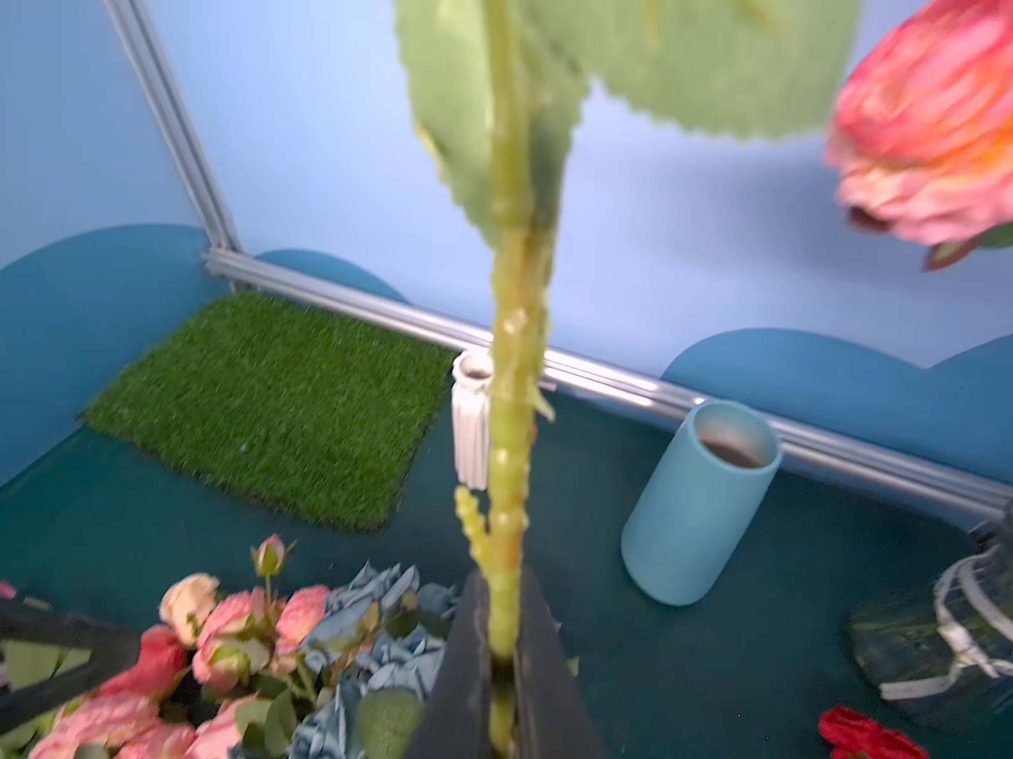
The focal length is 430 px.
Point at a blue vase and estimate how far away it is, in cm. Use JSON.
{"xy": [714, 472], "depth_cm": 33.4}
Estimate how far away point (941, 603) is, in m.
0.333
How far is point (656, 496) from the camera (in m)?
0.401
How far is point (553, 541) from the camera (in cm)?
51.2
